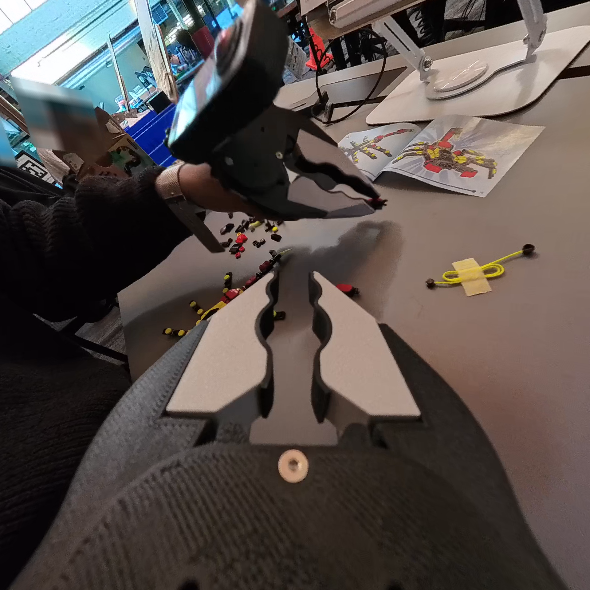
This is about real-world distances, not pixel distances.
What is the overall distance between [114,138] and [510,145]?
67.8 cm

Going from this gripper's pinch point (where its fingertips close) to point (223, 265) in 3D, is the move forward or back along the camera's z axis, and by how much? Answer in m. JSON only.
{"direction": "forward", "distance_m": 0.214}

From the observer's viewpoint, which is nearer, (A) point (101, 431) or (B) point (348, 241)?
(A) point (101, 431)

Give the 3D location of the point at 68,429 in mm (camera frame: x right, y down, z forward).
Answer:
(-193, 114, 211)

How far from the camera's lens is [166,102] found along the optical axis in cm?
95.1

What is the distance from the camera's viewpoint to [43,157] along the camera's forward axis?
116.1 centimetres

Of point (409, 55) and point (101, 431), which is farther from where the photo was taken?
point (409, 55)

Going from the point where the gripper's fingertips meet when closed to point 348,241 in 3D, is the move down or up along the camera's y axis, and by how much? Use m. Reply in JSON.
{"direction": "up", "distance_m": 0.045}

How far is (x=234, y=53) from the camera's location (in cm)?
11.7

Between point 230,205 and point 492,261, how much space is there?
0.778 feet

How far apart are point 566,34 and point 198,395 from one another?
0.542 meters

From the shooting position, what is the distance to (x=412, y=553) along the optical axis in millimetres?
40

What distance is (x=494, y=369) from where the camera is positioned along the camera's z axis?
154 millimetres

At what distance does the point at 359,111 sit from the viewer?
456 mm

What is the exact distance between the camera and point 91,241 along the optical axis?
277mm

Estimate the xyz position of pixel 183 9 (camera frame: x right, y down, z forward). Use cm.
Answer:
(-177.9, -453.9, 394.2)

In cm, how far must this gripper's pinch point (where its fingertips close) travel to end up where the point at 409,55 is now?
43.3

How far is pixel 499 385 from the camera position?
14.9 centimetres

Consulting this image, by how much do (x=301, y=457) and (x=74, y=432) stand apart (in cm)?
26.2

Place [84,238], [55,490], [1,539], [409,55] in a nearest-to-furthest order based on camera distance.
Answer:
1. [1,539]
2. [55,490]
3. [84,238]
4. [409,55]

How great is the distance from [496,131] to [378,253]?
18.2 cm

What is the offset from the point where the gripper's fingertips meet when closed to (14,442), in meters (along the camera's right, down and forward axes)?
(-0.208, 0.124, 0.031)

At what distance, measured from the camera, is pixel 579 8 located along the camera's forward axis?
0.322m

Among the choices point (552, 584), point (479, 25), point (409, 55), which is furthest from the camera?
point (479, 25)

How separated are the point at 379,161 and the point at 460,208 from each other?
0.134 meters

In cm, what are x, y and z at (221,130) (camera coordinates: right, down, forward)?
(-4.6, -10.3, 15.5)

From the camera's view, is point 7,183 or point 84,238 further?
point 7,183
